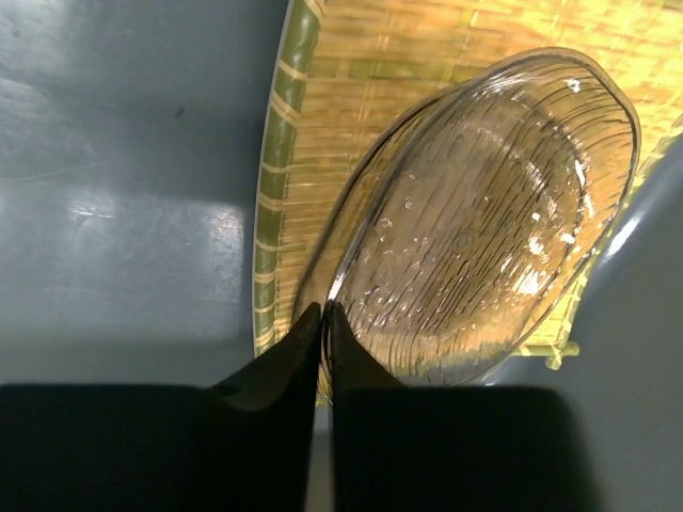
Depth of the saucer located at (491, 213) from the viewer in m? No need to be exact.
Answer:
0.17
From the camera's point of view, which is nearer: the mat located at (352, 107) or point (492, 239)?
Answer:
mat located at (352, 107)
How far away from the viewer does point (283, 194) sit in m? No need to be exact.
Answer:
0.15
How far off is point (213, 69) from whoever took this picture in m? No need to be exact.
Answer:
0.13
how far away is the saucer located at (491, 213) from the mat located at (352, 107)
I need it in m. No need to be exact.
Answer:
0.07
Judging from the image, how far is point (283, 194) from point (213, 69) in m? No need to be exact.
Answer:
0.04
Which one is closer up, point (176, 303) or point (612, 396)?
Answer:
point (176, 303)
Which is at less depth: point (68, 236) or point (136, 69)?
Answer:
point (136, 69)
